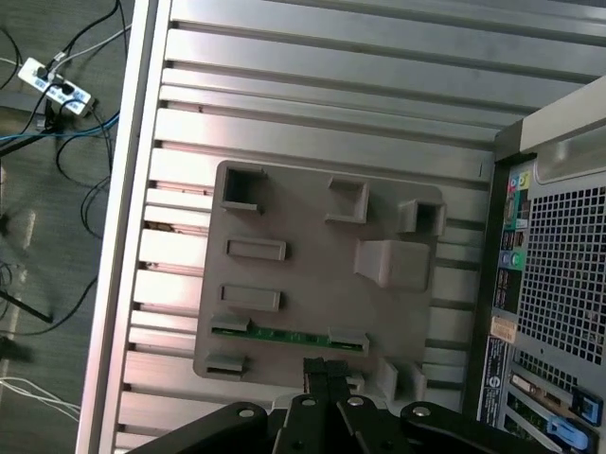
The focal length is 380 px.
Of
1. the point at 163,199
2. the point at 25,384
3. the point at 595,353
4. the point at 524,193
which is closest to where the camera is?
the point at 595,353

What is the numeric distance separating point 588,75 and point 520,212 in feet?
0.56

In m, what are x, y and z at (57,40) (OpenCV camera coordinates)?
(-0.774, -0.611, 1.176)

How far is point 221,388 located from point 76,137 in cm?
112.8

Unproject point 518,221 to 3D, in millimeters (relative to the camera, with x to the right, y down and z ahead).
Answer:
(187, -9, 321)

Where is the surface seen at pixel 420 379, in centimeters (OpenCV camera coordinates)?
(10.3, 12.7, 32.1)

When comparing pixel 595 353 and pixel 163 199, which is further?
pixel 163 199

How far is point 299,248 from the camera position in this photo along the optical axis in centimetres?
35.4

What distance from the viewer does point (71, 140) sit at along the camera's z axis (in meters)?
1.18

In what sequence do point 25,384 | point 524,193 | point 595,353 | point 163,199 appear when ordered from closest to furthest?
1. point 595,353
2. point 524,193
3. point 163,199
4. point 25,384

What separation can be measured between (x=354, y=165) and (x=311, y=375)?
0.838 ft

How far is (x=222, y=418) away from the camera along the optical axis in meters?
0.10

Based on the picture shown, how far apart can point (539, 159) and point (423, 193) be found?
0.10 metres

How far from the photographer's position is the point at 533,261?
299mm

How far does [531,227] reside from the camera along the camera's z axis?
303 millimetres

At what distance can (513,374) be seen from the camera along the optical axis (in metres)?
0.33

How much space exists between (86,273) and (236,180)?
105.4cm

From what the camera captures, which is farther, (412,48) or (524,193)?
(412,48)

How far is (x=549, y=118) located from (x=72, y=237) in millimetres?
1281

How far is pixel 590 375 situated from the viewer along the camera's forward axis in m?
0.23

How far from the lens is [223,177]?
31.7cm

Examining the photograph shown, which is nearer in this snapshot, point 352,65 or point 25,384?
point 352,65

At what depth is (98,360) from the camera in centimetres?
35.9
